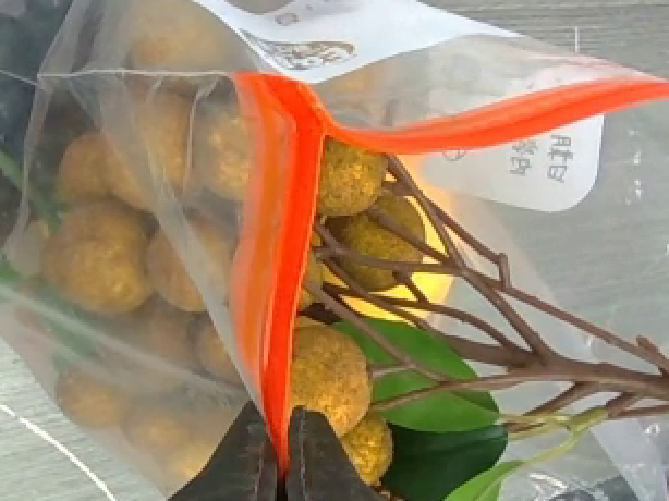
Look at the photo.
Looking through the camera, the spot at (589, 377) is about 20.4 cm away.
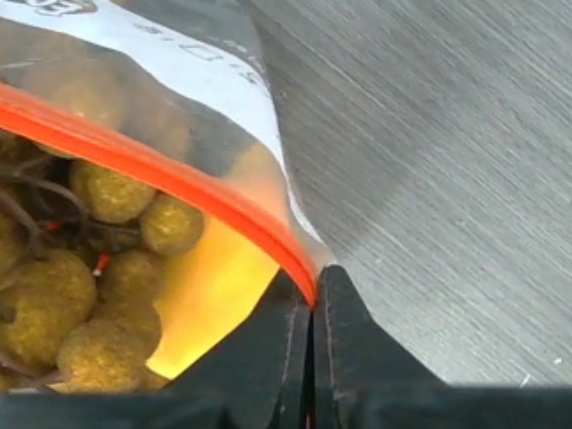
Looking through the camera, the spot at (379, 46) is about 36.3 cm away.
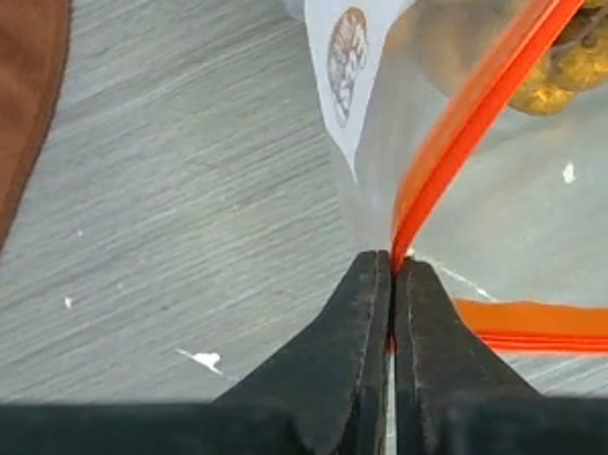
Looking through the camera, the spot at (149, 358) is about 39.3 cm away.
